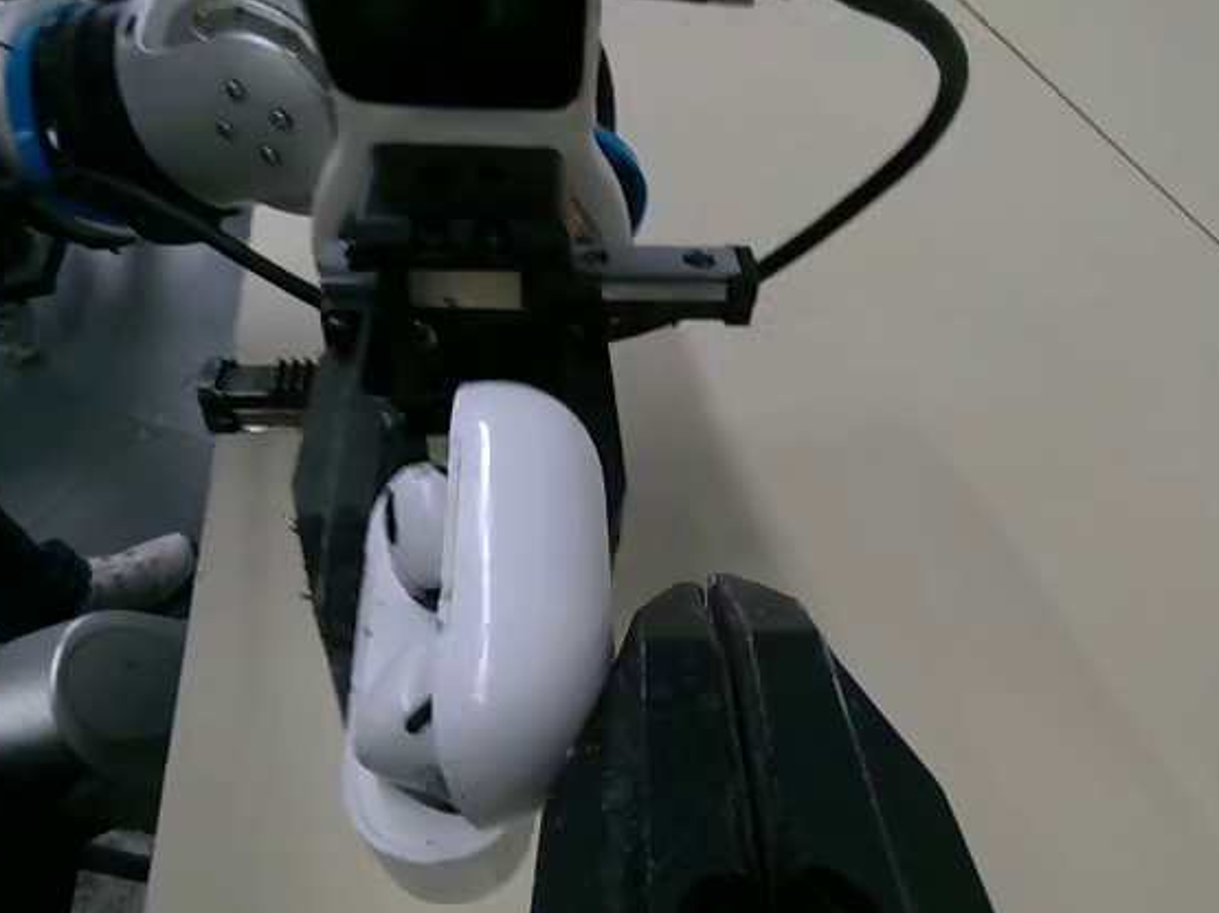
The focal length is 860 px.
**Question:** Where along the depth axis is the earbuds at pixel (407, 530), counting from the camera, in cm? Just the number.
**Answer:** 8.7

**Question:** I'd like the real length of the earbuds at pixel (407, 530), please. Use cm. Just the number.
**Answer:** 1.4

